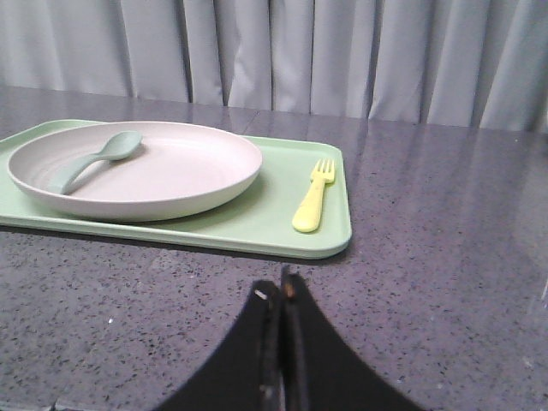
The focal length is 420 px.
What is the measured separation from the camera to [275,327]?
8.8cm

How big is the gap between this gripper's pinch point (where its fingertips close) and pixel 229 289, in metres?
0.161

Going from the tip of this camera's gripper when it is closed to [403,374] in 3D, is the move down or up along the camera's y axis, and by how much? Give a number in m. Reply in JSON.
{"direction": "down", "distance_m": 0.060}

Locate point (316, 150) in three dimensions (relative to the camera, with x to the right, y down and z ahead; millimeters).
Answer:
(57, -57, 534)

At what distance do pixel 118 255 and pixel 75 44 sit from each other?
600mm

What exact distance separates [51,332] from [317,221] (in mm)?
205

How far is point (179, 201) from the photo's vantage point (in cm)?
31.7

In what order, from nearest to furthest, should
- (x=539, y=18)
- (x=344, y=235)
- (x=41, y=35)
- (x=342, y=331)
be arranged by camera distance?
(x=342, y=331), (x=344, y=235), (x=539, y=18), (x=41, y=35)

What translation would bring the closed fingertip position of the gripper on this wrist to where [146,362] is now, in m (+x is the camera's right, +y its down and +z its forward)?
(-0.066, 0.053, 0.098)

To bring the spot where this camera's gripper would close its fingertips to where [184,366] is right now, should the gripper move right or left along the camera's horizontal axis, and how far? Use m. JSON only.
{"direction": "left", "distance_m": 0.047}

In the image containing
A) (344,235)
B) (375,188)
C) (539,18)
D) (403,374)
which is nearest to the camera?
(403,374)

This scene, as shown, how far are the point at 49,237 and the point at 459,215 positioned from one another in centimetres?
35.0

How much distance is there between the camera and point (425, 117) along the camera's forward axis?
73.0cm

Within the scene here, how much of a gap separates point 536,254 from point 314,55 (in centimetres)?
48.5

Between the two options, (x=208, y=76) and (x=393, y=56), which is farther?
(x=208, y=76)

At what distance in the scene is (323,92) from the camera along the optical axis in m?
0.727

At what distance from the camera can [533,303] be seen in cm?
27.9

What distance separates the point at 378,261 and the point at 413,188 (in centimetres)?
16.3

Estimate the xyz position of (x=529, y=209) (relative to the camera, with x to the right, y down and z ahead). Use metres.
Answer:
(0.255, 0.014, 0.419)

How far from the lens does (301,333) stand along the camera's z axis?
0.274 ft

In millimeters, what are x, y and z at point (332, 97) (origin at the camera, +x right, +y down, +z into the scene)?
(106, -170, 728)

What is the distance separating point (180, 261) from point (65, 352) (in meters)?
0.097

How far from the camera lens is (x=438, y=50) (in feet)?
2.231

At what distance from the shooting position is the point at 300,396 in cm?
6.4

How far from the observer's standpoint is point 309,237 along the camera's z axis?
33.4cm

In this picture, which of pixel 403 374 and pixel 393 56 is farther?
pixel 393 56

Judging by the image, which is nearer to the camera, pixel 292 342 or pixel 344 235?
pixel 292 342
